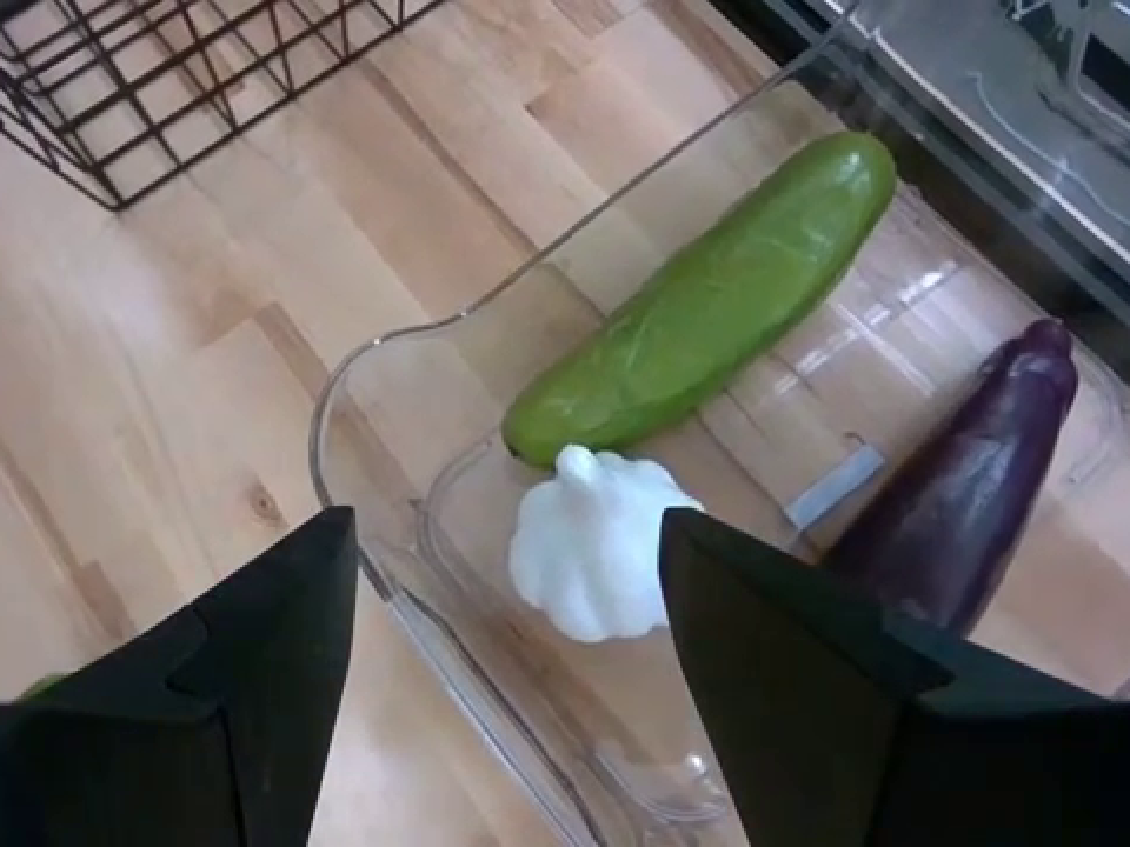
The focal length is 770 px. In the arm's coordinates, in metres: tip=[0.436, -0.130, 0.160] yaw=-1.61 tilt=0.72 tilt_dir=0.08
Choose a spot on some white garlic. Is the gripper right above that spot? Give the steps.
White garlic: at (596, 542)
Spot straight below the gripper: (538, 637)
Gap right in the picture ≈ 0.017 m
Gap up in the picture ≈ 0.022 m
Picture right, in the arm's axes = (cos(yaw), sin(yaw)) = (cos(-1.61), sin(-1.61)) = (-0.039, -0.999)
Picture up, in the arm's axes = (-sin(yaw), cos(yaw)) = (0.999, -0.039)
Move = gap right × picture right + gap up × picture up = 0.017 × (-0.039, -0.999) + 0.022 × (0.999, -0.039) = (0.021, -0.018) m
Goal = tip + move = (0.436, -0.130) + (0.021, -0.018) = (0.457, -0.148) m
Distance to move = √(0.021² + (-0.018)²) = 0.028 m
Lined up (within 0.02 m)? 0.028 ≥ 0.02, so no
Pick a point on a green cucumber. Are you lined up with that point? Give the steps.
Green cucumber: at (707, 297)
Spot straight below the gripper: (538, 637)
Gap right in the picture ≈ 0.057 m
Gap up in the picture ≈ 0.100 m
Picture right, in the arm's axes = (cos(yaw), sin(yaw)) = (cos(-1.61), sin(-1.61)) = (-0.039, -0.999)
Picture up, in the arm's axes = (-sin(yaw), cos(yaw)) = (0.999, -0.039)
Move = gap right × picture right + gap up × picture up = 0.057 × (-0.039, -0.999) + 0.100 × (0.999, -0.039) = (0.098, -0.061) m
Goal = tip + move = (0.436, -0.130) + (0.098, -0.061) = (0.534, -0.191) m
Distance to move = √(0.098² + (-0.061)²) = 0.115 m
Lined up (within 0.02 m)? 0.115 ≥ 0.02, so no
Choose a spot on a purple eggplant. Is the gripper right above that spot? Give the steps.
Purple eggplant: at (952, 459)
Spot straight below the gripper: (538, 637)
Gap right in the picture ≈ 0.128 m
Gap up in the picture ≈ 0.049 m
Picture right, in the arm's axes = (cos(yaw), sin(yaw)) = (cos(-1.61), sin(-1.61)) = (-0.039, -0.999)
Picture up, in the arm's axes = (-sin(yaw), cos(yaw)) = (0.999, -0.039)
Move = gap right × picture right + gap up × picture up = 0.128 × (-0.039, -0.999) + 0.049 × (0.999, -0.039) = (0.044, -0.130) m
Goal = tip + move = (0.436, -0.130) + (0.044, -0.130) = (0.480, -0.260) m
Distance to move = √(0.044² + (-0.130)²) = 0.137 m
Lined up (within 0.02 m)? 0.137 ≥ 0.02, so no
